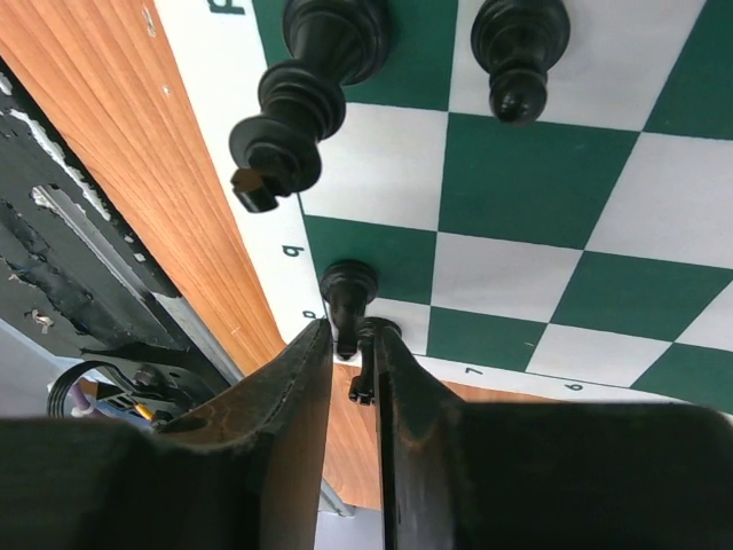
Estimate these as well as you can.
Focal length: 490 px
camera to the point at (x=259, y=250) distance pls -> Estimated at 153 mm.
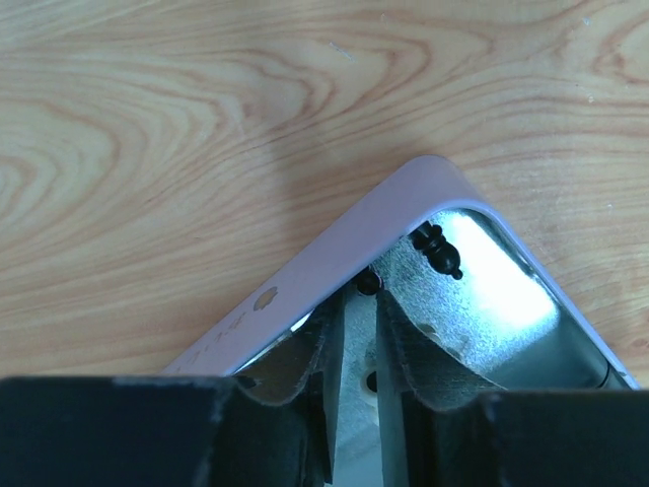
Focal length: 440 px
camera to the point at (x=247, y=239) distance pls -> Estimated at 152 mm.
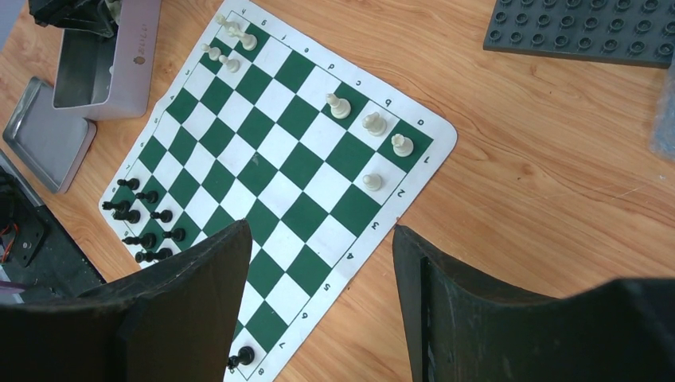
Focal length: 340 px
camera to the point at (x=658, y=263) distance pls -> Estimated at 233 mm.
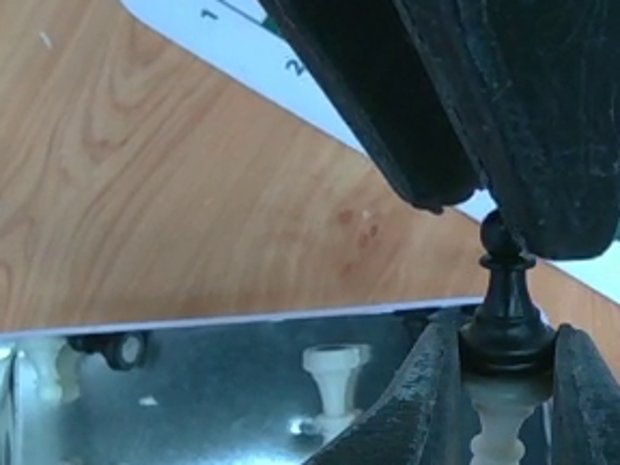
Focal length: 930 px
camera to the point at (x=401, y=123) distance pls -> Estimated at 129 mm.
